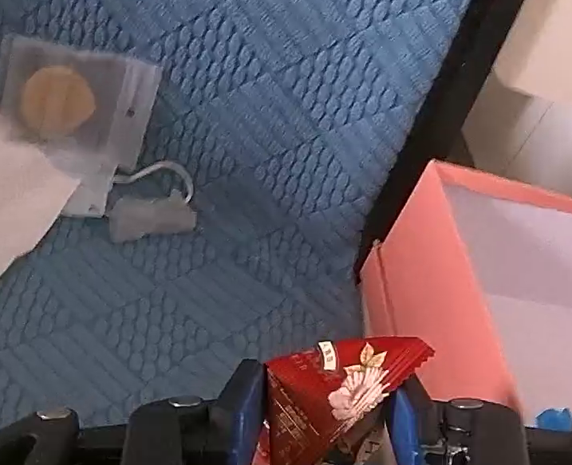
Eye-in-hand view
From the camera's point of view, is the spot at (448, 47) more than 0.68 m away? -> No
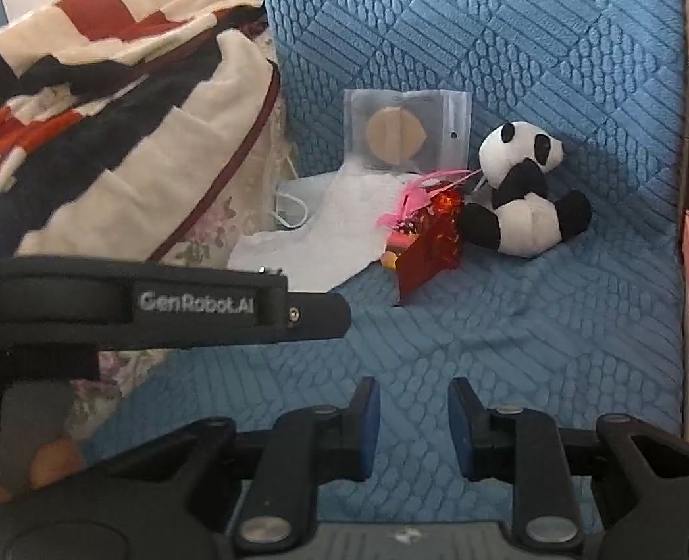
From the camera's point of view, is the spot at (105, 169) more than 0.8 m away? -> No
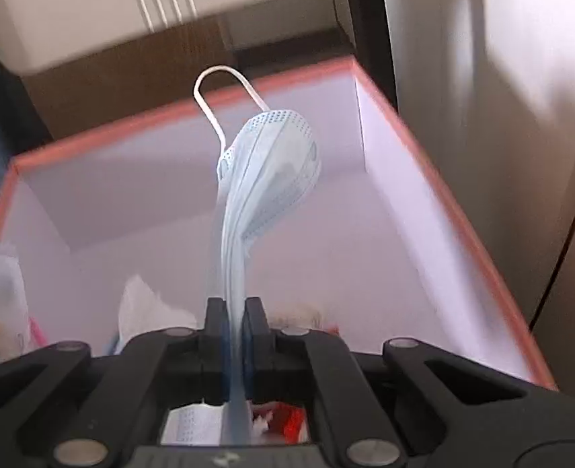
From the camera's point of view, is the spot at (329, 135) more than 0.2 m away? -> Yes
